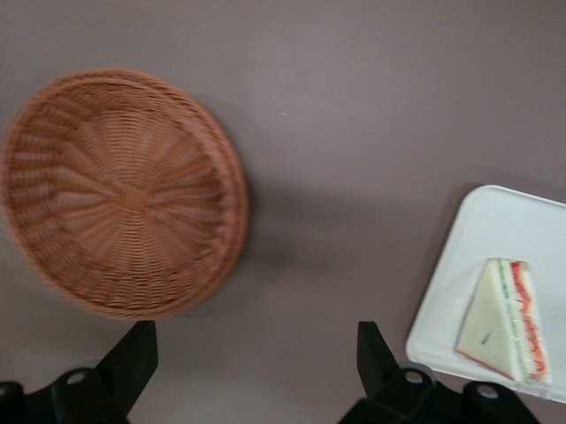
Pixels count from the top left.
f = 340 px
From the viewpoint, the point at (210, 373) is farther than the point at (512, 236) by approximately 6.7 cm.
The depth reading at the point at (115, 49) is 40.4 cm.
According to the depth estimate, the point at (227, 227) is 41.0 cm from the camera.
